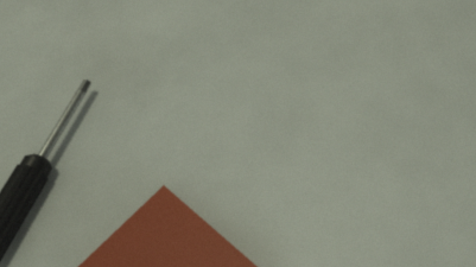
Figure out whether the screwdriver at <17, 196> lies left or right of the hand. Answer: left
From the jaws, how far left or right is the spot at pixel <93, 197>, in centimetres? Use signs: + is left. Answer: +12.6
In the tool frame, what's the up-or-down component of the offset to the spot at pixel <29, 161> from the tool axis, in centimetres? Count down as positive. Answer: -4.9
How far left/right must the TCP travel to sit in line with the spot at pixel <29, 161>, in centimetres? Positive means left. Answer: +16.6
